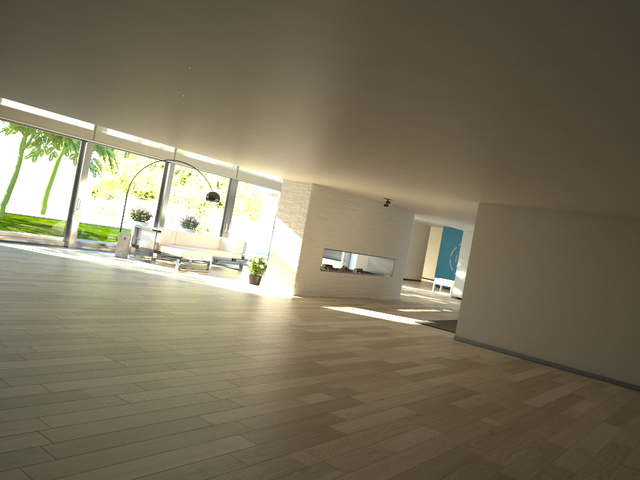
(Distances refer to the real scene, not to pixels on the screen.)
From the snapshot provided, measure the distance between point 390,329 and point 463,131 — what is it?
4.47 metres

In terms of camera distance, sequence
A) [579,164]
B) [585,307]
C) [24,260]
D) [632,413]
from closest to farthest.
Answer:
1. [579,164]
2. [632,413]
3. [585,307]
4. [24,260]

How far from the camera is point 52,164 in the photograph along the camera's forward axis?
10.2m

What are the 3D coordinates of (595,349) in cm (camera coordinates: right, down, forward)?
(331, 140, 667)

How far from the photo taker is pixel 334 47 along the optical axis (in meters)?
2.50

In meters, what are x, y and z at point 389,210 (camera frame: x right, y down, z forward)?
(1.44, -0.46, 11.52)

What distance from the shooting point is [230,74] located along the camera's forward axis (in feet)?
10.8

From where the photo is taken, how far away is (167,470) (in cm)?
238

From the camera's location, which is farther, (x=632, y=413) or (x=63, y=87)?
(x=632, y=413)

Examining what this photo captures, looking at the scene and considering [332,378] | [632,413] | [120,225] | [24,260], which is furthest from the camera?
[120,225]

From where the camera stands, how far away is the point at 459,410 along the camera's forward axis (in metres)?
4.16

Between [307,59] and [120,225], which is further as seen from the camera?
[120,225]

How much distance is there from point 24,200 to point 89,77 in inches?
270

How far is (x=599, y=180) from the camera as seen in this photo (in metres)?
4.51

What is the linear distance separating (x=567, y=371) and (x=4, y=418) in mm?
6232

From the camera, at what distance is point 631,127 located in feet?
9.51

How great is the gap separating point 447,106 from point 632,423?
3.45 meters

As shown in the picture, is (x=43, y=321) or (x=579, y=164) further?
(x=43, y=321)

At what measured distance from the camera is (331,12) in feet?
6.93

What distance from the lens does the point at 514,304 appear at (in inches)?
288

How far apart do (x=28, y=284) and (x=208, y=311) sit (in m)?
1.97

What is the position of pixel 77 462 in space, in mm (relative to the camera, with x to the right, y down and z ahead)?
(-1011, 955, 2308)

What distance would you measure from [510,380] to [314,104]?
362 cm
